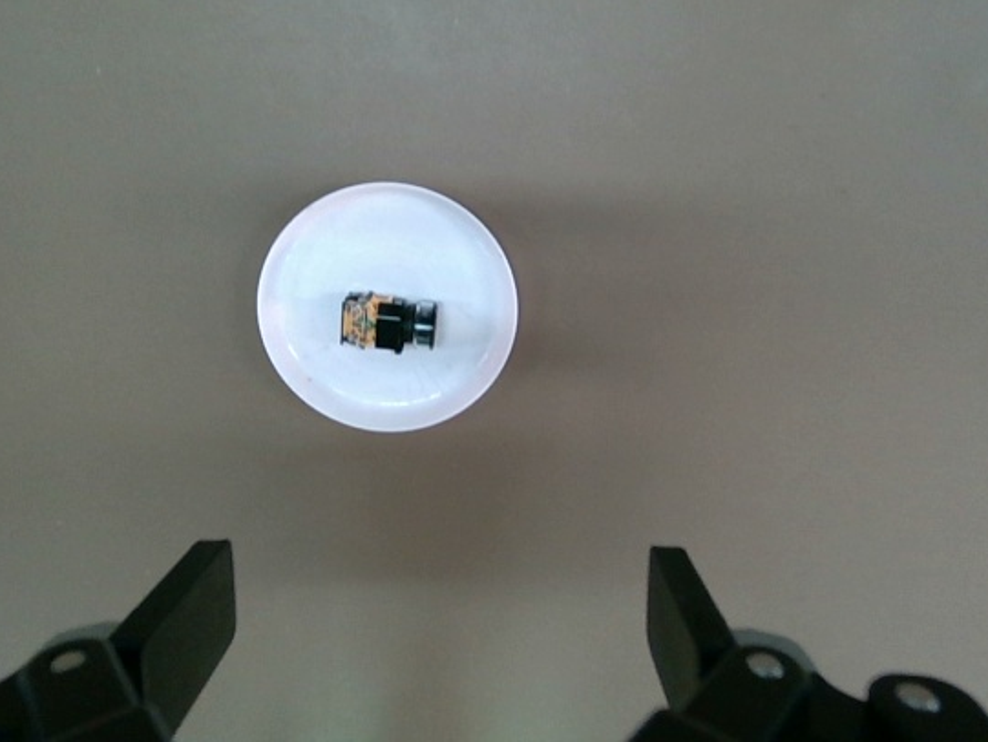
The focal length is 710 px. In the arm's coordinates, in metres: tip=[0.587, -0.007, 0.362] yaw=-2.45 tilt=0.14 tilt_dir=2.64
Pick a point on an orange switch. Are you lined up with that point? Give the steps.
Orange switch: pixel (384, 322)
Spot straight below the gripper: (448, 267)
Offset right in the picture ≈ -0.045 m
Offset up in the picture ≈ -0.032 m
Picture right, in the arm's axes = (cos(yaw), sin(yaw)) = (cos(-2.45), sin(-2.45)) = (-0.770, -0.638)
Picture up, in the arm's axes = (-sin(yaw), cos(yaw)) = (0.638, -0.770)
Move = offset right * picture right + offset up * picture up = -0.045 * (-0.770, -0.638) + (-0.032) * (0.638, -0.770) = (0.014, 0.053) m
Goal = tip + move = (0.587, -0.007) + (0.014, 0.053) = (0.601, 0.046) m
Distance to move = sqrt(0.014^2 + 0.053^2) = 0.055 m
Lined up (within 0.02 m)? 0.055 >= 0.02, so no
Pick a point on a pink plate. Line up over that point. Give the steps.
Pink plate: pixel (453, 258)
Spot straight below the gripper: (448, 267)
Offset right in the picture ≈ 0.004 m
Offset up in the picture ≈ 0.007 m
Picture right, in the arm's axes = (cos(yaw), sin(yaw)) = (cos(-2.45), sin(-2.45)) = (-0.770, -0.638)
Picture up, in the arm's axes = (-sin(yaw), cos(yaw)) = (0.638, -0.770)
Move = offset right * picture right + offset up * picture up = 0.004 * (-0.770, -0.638) + 0.007 * (0.638, -0.770) = (0.001, -0.008) m
Goal = tip + move = (0.587, -0.007) + (0.001, -0.008) = (0.588, -0.015) m
Distance to move = sqrt(0.001^2 + (-0.008)^2) = 0.008 m
Already lined up (within 0.02 m)? 0.008 < 0.02, so yes
